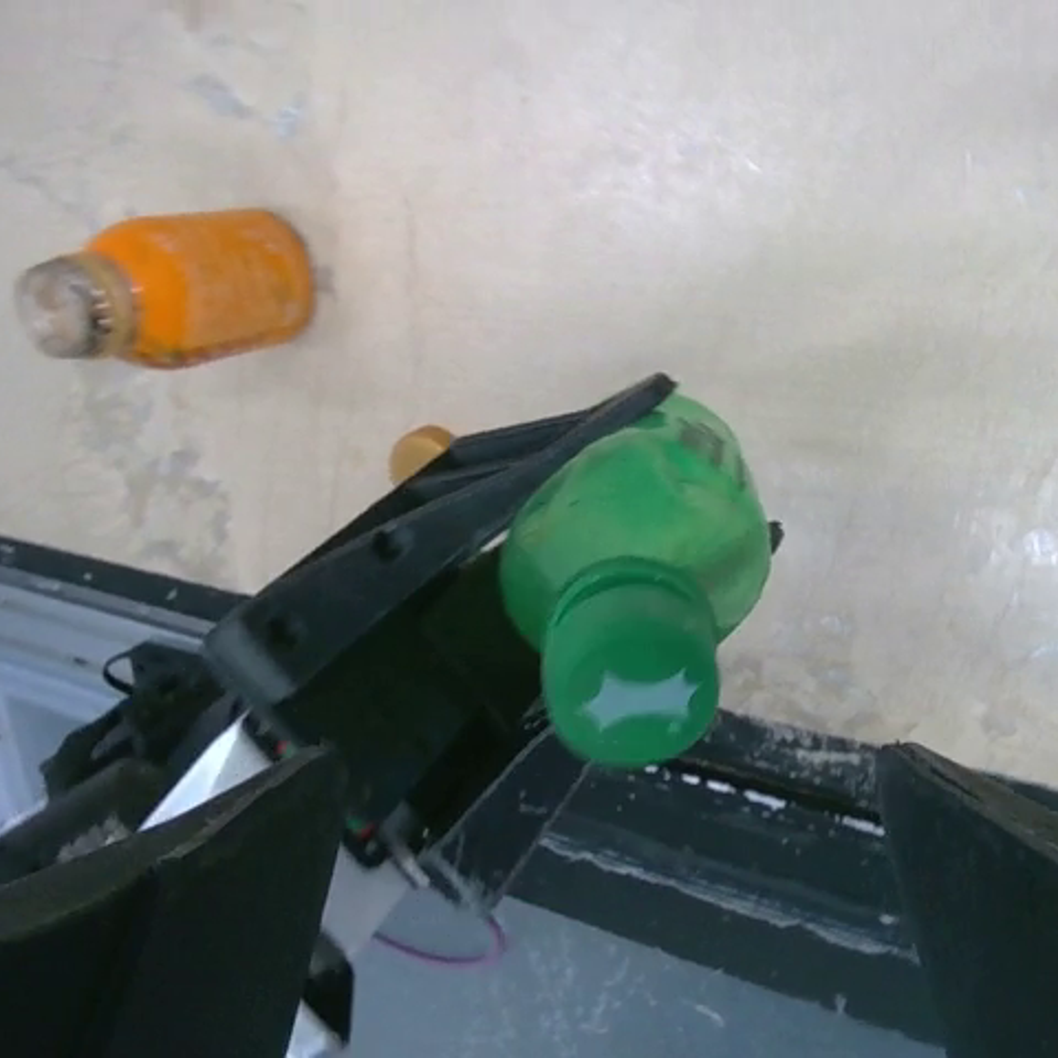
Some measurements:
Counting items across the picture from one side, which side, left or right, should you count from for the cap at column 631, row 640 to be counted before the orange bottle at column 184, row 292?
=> Right
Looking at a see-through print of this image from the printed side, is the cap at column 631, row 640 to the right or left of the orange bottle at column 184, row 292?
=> Right
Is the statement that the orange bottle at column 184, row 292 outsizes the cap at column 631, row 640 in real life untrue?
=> No
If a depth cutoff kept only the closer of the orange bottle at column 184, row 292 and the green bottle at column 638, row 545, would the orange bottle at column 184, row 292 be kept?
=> No
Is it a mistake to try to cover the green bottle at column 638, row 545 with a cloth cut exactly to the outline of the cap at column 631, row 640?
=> Yes
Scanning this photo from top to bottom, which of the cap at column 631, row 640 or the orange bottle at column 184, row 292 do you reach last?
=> The cap
